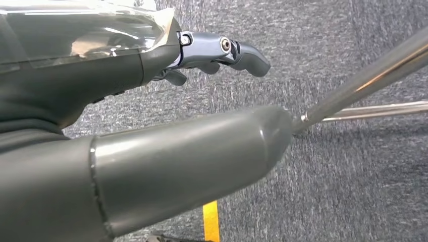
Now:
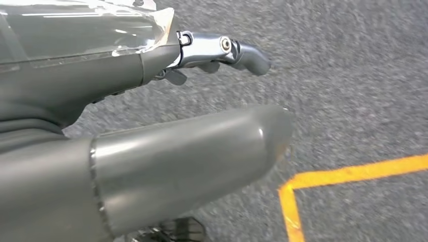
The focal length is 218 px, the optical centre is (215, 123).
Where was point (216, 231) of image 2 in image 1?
out of view
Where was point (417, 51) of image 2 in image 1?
out of view
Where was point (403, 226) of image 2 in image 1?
out of view
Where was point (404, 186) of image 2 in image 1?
out of view
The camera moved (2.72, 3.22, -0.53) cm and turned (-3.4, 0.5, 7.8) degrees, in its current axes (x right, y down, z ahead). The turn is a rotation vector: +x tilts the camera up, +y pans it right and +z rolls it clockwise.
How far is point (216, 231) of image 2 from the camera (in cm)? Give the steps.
Match in image 1: out of view, so can't triangulate
Estimated depth ≈ 39.3 cm
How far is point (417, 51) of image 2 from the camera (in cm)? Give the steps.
Match in image 1: out of view, so can't triangulate
Estimated depth ≈ 46.7 cm
